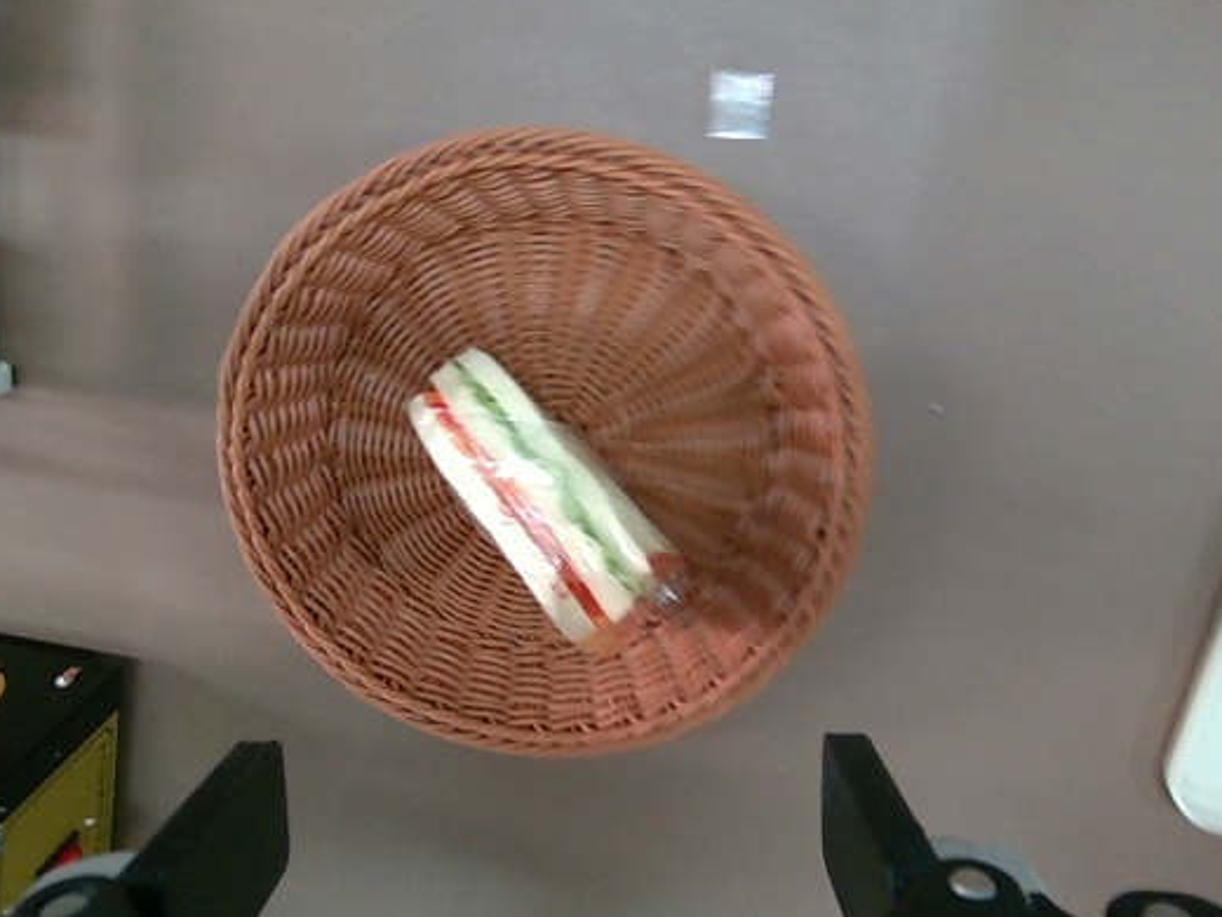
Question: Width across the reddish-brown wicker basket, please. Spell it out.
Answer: Twenty-nine centimetres.

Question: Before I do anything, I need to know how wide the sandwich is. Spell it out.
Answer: Five centimetres.

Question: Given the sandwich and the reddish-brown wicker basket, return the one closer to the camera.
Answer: The sandwich.

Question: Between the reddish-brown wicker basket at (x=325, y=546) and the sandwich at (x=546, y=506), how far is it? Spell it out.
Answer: Fourteen centimetres.

